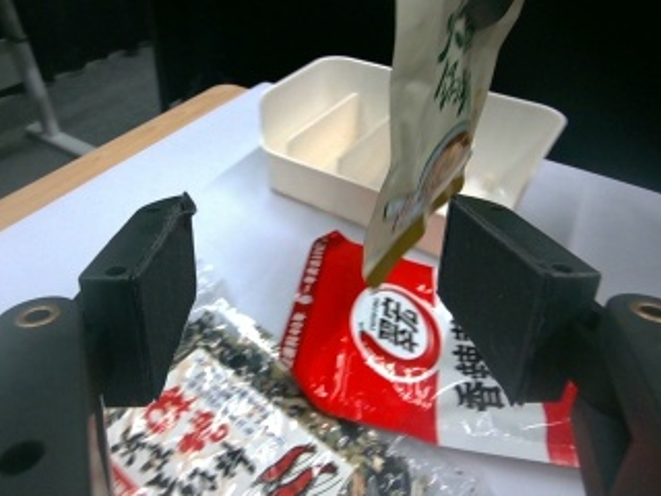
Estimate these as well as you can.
**Question:** What's the spatial distance between the point at (248, 125) and the white divided box @ (339, 114) (centimeters)? Round it. Spell it out.
**Answer:** Fourteen centimetres.

**Question:** What's the camera's distance to the white divided box @ (339, 114) (centimeters)? Round it. Spell it out.
**Answer:** Forty-five centimetres.

**Question:** Can you tell if the point at (112, 145) is closer to the camera than the beige packet @ (426, 125)?
**Answer:** Nope.

